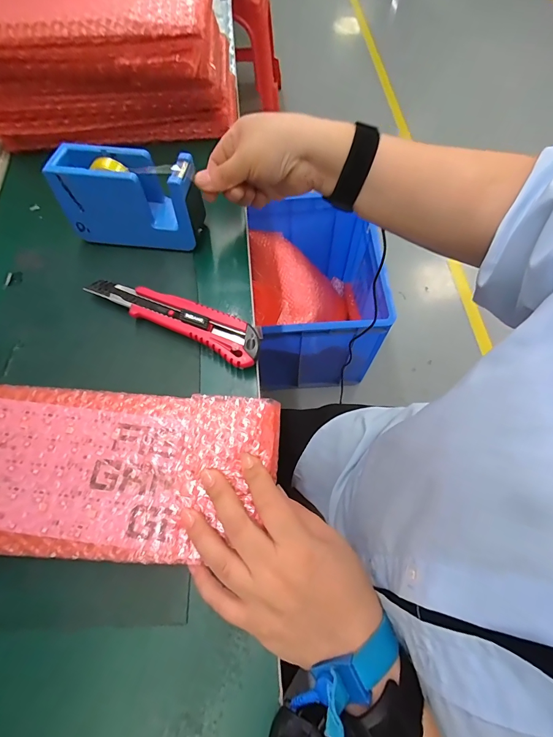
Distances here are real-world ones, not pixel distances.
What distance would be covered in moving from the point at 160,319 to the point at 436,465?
9.88 inches

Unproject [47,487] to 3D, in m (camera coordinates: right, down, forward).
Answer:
(-0.169, 0.087, 0.260)

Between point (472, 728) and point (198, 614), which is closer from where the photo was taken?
point (472, 728)

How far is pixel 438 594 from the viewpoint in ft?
0.579

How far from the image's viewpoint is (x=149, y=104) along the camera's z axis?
1.322 feet

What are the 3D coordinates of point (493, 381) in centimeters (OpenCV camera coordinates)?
(12.4, 0.7, 20.3)

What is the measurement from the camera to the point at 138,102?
401 millimetres

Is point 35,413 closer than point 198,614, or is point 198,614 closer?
point 198,614

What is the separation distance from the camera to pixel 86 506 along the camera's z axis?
0.841 ft

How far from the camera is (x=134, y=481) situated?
0.262 meters

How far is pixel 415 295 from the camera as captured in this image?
1195 mm

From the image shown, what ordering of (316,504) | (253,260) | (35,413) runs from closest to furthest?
(35,413), (316,504), (253,260)

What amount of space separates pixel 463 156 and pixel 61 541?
0.436 m

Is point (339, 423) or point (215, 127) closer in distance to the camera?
point (215, 127)

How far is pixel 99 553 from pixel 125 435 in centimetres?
8.2

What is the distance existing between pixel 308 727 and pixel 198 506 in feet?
0.457

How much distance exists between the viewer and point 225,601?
23.0 cm

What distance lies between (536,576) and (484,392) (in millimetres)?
92

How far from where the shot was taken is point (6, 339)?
333 millimetres

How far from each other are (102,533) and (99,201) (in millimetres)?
287

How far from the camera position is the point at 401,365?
1133 mm

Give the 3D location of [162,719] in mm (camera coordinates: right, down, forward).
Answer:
(-72, 222, 224)

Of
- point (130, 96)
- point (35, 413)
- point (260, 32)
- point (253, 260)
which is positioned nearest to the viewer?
point (35, 413)
